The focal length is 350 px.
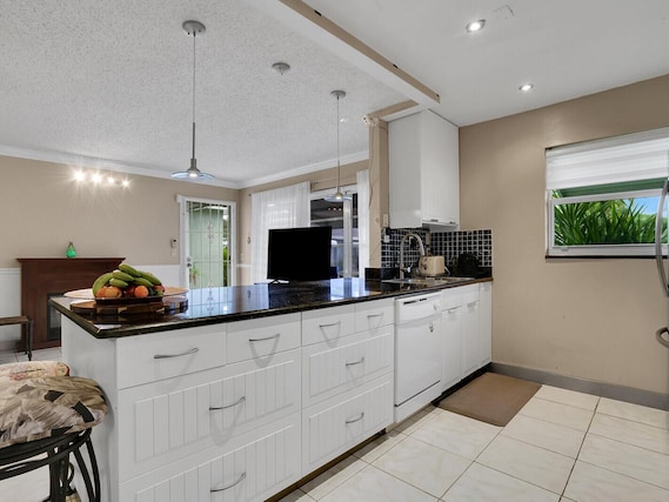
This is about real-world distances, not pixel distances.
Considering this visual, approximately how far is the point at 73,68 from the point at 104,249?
10.3 ft

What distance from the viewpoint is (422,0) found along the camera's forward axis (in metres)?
1.86

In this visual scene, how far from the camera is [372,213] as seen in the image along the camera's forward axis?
3.31m

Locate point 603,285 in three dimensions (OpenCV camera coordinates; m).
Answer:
(2.11, 0.27, 2.88)

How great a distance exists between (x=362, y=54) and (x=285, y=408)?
6.75 ft

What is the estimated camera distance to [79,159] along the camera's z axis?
466cm

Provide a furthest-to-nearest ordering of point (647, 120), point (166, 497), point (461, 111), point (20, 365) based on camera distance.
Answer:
point (461, 111), point (647, 120), point (20, 365), point (166, 497)

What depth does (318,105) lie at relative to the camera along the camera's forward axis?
10.3ft

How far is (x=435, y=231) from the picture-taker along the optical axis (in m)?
3.83

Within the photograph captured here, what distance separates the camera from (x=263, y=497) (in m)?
1.44

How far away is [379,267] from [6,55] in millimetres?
3103

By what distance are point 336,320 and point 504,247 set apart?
89.3 inches

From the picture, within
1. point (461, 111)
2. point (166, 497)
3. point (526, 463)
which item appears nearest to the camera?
point (166, 497)

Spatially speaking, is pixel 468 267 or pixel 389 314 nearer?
pixel 389 314

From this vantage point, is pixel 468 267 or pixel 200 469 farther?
pixel 468 267

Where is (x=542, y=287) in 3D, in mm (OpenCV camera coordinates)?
(1798, 316, 3146)

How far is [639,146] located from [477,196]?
1197 millimetres

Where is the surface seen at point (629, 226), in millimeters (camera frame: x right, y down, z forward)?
(2302, -193, 2868)

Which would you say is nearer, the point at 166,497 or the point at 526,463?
the point at 166,497

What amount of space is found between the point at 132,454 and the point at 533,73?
3196mm

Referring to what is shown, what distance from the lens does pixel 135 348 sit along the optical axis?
1089mm

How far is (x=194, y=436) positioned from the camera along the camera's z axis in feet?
4.00

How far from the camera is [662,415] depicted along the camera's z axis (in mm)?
2525
